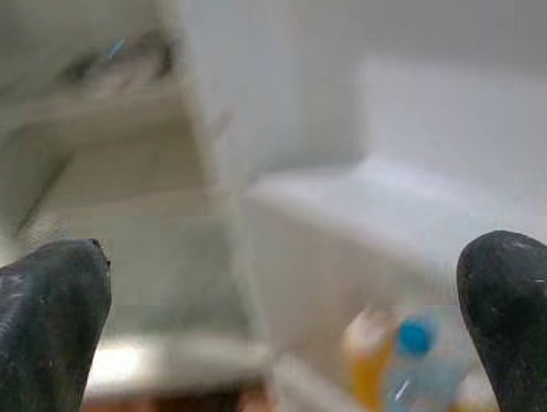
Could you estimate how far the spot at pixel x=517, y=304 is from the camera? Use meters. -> 0.083 meters.
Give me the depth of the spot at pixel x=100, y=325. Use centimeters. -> 9.8 centimeters.
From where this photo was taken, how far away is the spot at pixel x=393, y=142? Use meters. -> 0.410 meters.
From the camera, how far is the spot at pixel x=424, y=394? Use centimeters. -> 45.5 centimeters.
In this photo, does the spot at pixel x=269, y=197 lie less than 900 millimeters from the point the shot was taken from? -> Yes.
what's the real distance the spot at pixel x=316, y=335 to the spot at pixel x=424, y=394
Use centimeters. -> 14.0 centimeters.
